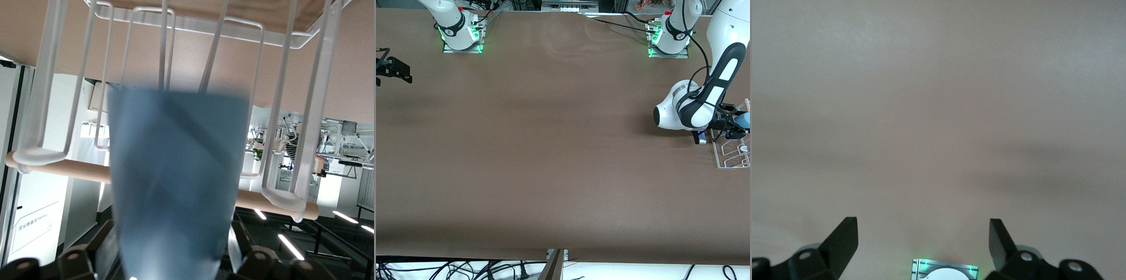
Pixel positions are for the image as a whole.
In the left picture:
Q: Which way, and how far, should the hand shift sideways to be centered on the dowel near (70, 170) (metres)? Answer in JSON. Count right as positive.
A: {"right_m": -0.082}
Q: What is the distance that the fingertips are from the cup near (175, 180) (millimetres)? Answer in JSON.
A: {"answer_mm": 82}
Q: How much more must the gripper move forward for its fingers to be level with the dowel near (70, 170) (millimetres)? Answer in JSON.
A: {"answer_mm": 14}
